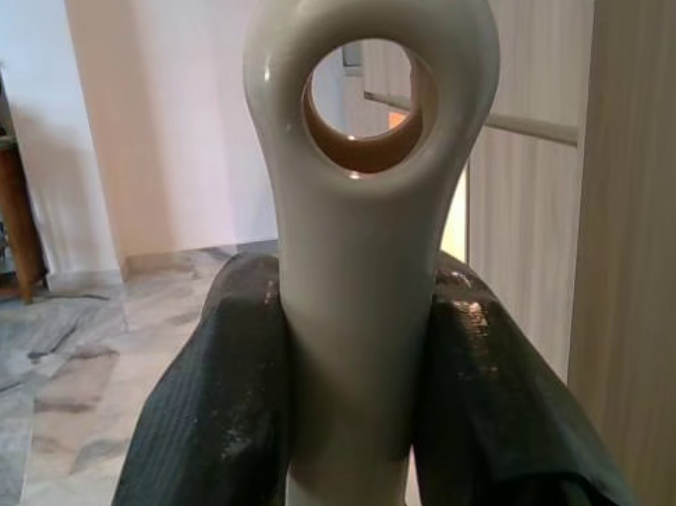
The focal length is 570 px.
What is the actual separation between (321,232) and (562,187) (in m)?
0.760

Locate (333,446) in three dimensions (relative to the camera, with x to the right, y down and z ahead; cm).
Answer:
(-0.1, 2.7, 7.8)

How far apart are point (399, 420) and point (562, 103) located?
2.447 feet

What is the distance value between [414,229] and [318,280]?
13 mm

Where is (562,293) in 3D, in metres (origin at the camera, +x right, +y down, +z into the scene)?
(0.306, 0.055, 0.789)

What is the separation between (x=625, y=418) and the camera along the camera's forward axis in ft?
2.725

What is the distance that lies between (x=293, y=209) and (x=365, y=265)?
0.035 ft

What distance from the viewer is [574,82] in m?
0.706

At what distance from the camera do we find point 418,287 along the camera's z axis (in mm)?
71

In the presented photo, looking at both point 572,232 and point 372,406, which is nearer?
point 372,406

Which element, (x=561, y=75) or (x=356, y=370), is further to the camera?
(x=561, y=75)

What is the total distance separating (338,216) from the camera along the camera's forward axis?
63 millimetres

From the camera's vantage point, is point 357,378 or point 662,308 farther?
point 662,308

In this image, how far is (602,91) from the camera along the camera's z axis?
68.8cm

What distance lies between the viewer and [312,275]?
6.8 centimetres

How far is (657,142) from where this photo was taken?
72.4 cm

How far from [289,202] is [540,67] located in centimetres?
80.1

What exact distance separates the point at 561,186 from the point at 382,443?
750 millimetres

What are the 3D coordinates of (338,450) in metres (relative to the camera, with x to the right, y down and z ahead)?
(0.000, 0.028, 0.079)

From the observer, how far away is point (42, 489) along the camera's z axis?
119.1cm

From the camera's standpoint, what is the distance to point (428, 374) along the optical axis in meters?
0.077
